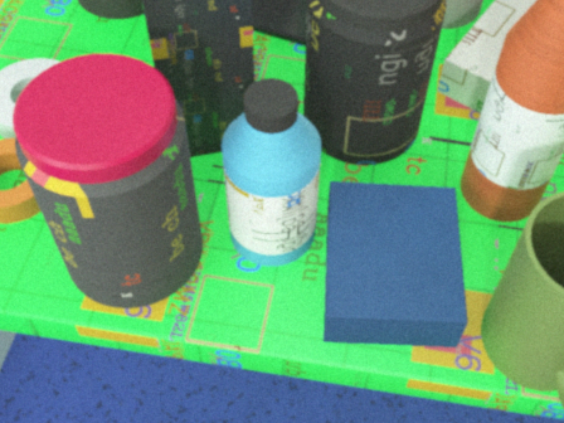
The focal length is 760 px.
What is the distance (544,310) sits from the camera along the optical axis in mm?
395

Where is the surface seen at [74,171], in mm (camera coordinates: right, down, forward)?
(-100, -19, 380)

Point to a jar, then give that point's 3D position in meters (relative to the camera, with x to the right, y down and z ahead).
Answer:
(112, 176), at (-0.083, -0.017, 0.386)

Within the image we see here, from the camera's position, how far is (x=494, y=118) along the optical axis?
468 mm

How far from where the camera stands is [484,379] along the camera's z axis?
46.7 cm

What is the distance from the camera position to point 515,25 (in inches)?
17.05

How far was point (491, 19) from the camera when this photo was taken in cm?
60.0

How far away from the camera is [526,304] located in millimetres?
406

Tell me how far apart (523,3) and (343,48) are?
0.23 metres

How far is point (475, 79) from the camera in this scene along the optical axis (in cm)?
57.0

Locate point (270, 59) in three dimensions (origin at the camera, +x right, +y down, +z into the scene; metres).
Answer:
(-0.010, -0.124, 0.623)

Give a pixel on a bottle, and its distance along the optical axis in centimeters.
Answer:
(271, 175), 43.5 centimeters

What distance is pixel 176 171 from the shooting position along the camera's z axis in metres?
0.42
